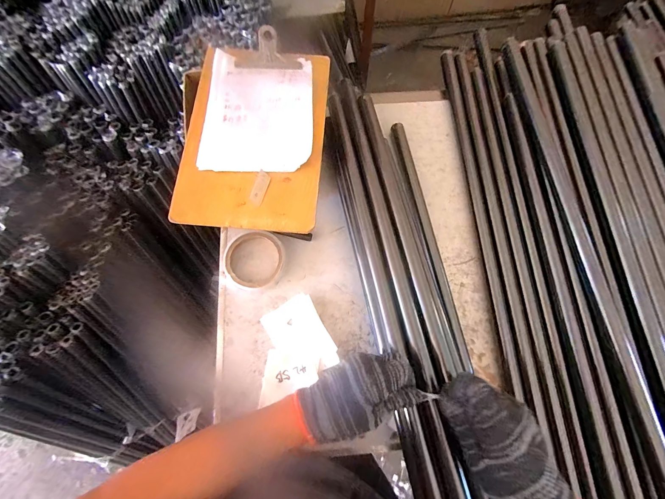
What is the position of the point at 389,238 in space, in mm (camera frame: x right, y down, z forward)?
(78, -15, 404)

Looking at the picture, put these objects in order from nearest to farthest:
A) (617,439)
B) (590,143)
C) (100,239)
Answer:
1. (617,439)
2. (590,143)
3. (100,239)

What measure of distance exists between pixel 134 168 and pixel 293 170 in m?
0.417

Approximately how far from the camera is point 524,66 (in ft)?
1.734

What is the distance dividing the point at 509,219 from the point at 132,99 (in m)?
0.752

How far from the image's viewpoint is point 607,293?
16.84 inches

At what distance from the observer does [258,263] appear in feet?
1.592

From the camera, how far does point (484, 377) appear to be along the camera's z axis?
44.5 cm

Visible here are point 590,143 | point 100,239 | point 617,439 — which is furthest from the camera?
point 100,239

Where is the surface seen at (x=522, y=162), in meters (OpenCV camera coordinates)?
(0.324, -0.149, 0.505)

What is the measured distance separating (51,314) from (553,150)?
0.905 meters

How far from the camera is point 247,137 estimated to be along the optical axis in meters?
0.416

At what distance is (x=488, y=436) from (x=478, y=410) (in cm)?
2.0

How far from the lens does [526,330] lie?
0.447 metres

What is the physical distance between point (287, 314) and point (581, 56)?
26.91 inches

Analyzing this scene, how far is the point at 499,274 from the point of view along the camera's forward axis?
1.535ft

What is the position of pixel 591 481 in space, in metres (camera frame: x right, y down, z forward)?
(0.341, 0.306, 0.389)

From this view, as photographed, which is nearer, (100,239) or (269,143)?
(269,143)

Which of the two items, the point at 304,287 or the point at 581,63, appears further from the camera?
the point at 581,63

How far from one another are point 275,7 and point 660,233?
778 mm

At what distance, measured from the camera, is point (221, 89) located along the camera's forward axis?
430 millimetres

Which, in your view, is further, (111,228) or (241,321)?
(111,228)

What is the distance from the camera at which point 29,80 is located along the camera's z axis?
59.1cm
